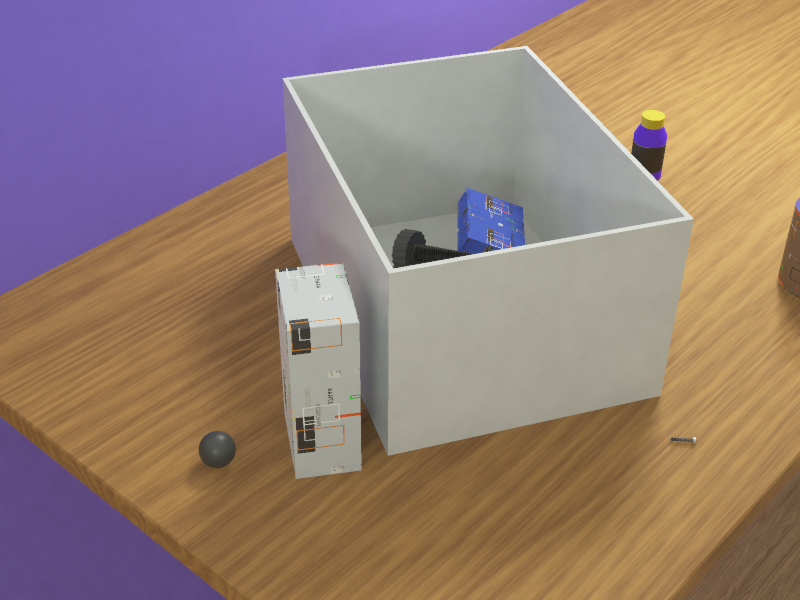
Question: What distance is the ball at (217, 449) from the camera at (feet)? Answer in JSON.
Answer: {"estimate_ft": 3.7}

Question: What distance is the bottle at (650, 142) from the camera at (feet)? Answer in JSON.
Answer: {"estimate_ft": 5.1}

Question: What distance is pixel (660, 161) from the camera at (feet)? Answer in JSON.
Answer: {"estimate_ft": 5.2}

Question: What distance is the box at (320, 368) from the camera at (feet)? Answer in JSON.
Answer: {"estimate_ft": 3.5}

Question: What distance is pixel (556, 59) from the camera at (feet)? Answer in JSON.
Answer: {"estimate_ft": 6.2}

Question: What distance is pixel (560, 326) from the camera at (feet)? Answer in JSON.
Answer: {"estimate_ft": 3.7}

